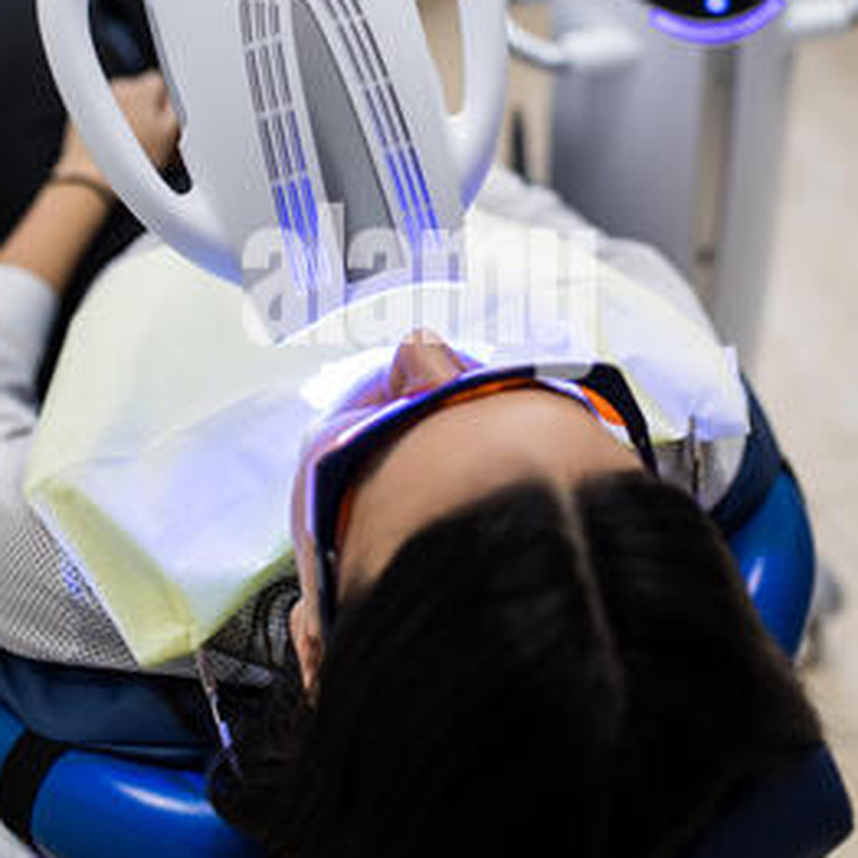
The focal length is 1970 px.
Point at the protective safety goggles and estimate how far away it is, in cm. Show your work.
Pixel: (414, 410)
Edge pixels: (309, 505), (620, 374)
Size in the image = sqrt((620 - 309)^2 + (505 - 374)^2) = 337 px
True size: about 16.6 cm
Depth = focal length * true size / size in the image = 1970 * 16.6 / 337 = 97.0 cm
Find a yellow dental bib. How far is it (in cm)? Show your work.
Pixel: (250, 401)
Edge pixels: (27, 492), (656, 296)
Size in the image = sqrt((656 - 27)^2 + (492 - 296)^2) = 659 px
True size: about 39.5 cm
Depth = focal length * true size / size in the image = 1970 * 39.5 / 659 = 118.1 cm
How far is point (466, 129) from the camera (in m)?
1.07
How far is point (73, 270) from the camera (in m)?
1.44
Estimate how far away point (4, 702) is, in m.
1.17
